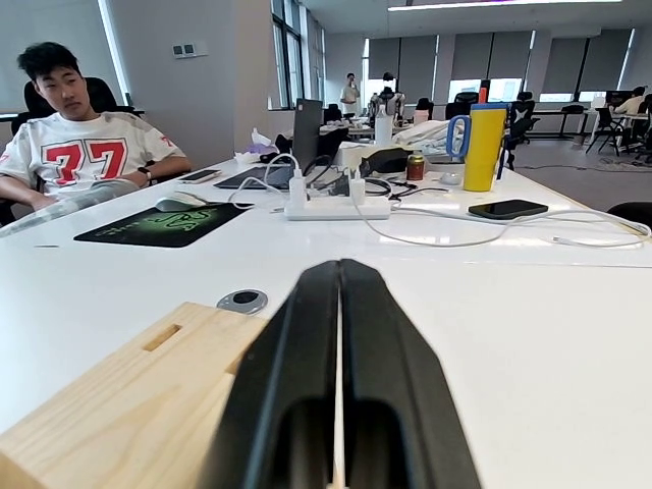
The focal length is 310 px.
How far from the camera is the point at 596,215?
1.931 ft

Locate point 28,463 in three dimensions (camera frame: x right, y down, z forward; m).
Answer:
(-0.172, 0.116, 0.170)

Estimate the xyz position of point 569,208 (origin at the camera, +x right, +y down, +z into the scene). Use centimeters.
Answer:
(48.7, -10.2, 63.6)

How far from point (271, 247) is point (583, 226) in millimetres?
545

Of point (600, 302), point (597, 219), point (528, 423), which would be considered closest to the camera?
point (528, 423)

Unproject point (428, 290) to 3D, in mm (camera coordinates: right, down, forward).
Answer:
(116, 39, 372)

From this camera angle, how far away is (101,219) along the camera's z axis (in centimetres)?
68.8

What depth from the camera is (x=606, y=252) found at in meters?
0.448

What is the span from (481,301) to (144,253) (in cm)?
50.8

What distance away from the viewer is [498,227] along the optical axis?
1.841 ft

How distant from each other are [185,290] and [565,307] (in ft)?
1.441

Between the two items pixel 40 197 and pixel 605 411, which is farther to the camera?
pixel 40 197

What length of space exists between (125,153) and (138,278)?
1215mm

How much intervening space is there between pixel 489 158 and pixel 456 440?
836 millimetres

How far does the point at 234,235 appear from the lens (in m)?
0.571

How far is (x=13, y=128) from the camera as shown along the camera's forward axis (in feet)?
4.187

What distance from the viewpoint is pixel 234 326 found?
10.95 inches

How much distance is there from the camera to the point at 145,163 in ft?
4.615

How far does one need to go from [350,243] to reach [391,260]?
9.0 cm

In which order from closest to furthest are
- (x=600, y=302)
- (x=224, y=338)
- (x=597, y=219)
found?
(x=224, y=338), (x=600, y=302), (x=597, y=219)

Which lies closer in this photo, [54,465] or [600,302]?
[54,465]

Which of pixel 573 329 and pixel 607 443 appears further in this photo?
pixel 573 329

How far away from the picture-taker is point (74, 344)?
11.80 inches
